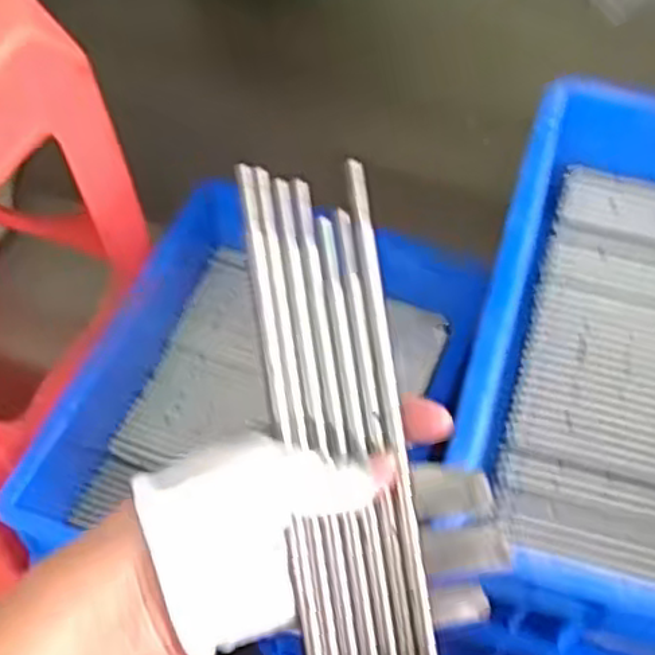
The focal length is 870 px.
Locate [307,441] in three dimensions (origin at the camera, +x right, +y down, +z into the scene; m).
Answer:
(-0.008, 0.048, 0.355)

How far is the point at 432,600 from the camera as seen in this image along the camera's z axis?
34.2cm

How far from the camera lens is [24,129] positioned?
64.8 cm

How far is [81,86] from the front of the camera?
0.71 metres

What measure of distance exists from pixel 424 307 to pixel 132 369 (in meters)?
0.29

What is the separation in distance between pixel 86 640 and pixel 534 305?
0.44m

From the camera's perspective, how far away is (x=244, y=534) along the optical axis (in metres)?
0.33

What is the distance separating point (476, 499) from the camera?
13.18 inches

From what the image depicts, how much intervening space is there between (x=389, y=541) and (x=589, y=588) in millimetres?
158

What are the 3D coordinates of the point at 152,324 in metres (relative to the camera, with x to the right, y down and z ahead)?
(-0.170, 0.002, 0.866)

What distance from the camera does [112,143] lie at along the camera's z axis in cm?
75.2

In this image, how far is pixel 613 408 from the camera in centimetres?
59.0

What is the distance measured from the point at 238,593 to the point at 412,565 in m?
0.07

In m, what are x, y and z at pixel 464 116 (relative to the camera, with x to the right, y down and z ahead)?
(0.202, -0.298, 1.334)

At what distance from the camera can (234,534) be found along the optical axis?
32.3 cm

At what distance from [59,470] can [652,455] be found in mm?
480

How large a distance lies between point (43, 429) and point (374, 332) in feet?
1.49

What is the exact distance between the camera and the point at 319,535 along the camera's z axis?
1.127 feet
